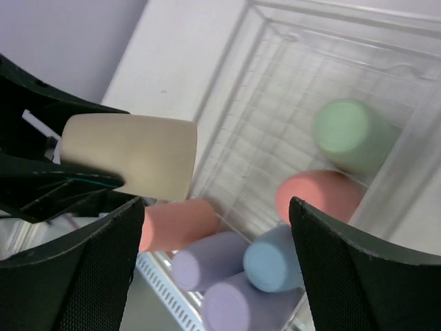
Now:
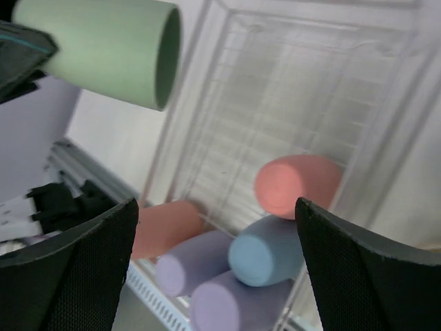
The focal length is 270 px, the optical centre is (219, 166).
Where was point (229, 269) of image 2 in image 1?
[243, 271]
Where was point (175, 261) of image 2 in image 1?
[190, 257]
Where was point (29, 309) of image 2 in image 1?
on the gripper
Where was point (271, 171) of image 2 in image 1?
[293, 184]
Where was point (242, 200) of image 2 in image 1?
[259, 205]
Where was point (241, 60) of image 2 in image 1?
[271, 68]
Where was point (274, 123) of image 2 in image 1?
[298, 134]
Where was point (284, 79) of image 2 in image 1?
[312, 92]
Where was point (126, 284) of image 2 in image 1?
[138, 272]
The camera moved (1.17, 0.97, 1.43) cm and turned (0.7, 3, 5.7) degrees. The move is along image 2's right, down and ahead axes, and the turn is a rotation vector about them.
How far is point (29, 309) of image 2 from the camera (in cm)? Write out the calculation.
In image 1: it moves with the camera, so can't triangulate
Depth by eye ~ 6.5 cm
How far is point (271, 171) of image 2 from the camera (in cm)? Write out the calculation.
In image 1: (293, 184)
Lens distortion: small
Corrected for the turn = (293, 184) rotated by (-0.7, -3, -5.7) degrees = (280, 180)
Parallax in x = 280 - 271 = 9 px, too small to triangulate
Depth by eye ~ 26.0 cm
